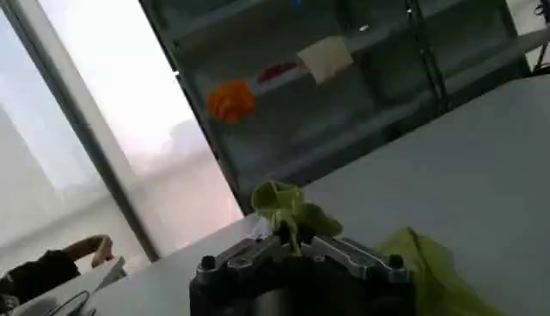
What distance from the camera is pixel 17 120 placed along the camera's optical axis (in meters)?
1.60

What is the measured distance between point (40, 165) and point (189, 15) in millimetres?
1225

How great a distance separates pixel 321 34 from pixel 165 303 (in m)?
1.53

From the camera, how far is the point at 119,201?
1695mm

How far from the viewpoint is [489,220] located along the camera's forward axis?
31.2 cm

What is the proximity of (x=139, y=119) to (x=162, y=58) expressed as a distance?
0.38 meters

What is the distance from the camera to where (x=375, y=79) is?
5.156 ft

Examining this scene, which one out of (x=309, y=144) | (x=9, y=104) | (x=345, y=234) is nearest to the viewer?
(x=345, y=234)

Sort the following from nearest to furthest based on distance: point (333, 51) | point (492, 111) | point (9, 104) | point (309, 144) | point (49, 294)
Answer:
point (492, 111) < point (49, 294) < point (333, 51) < point (309, 144) < point (9, 104)

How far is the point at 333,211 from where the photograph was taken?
0.50m

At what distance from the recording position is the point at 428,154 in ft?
1.78

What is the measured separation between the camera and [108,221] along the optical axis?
173.6 cm

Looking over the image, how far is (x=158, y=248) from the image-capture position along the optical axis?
178.3 centimetres

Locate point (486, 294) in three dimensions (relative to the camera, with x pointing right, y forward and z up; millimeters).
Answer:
(172, 230, -109)

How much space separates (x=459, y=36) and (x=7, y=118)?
265.7 centimetres

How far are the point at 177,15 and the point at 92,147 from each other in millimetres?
898

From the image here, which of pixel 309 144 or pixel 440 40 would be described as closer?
pixel 309 144

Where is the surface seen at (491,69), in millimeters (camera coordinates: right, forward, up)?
(1052, 1369, 446)

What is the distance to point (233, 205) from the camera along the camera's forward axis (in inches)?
70.74

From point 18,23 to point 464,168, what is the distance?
211.9 centimetres

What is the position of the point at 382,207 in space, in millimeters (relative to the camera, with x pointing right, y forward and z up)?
(165, 437, -71)

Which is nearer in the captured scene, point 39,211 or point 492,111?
point 492,111

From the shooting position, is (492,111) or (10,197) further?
(10,197)
